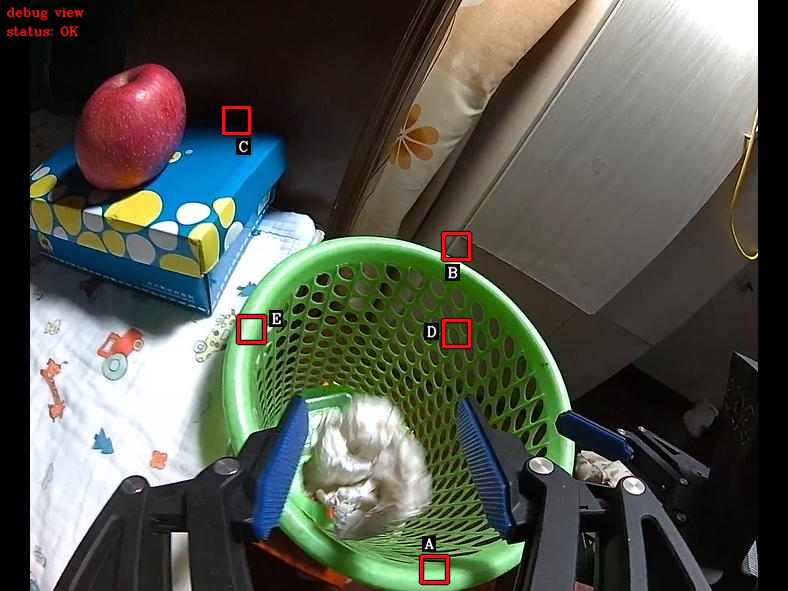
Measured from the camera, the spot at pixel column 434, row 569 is 13.4 centimetres away.
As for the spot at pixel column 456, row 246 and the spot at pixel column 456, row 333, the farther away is the spot at pixel column 456, row 246.
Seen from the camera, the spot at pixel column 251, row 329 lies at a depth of 17.9 centimetres.
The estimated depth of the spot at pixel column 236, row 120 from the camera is 26.4 centimetres.
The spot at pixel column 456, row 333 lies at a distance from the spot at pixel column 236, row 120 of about 31.0 centimetres.
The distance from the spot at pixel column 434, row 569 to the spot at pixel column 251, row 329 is 17.1 centimetres.
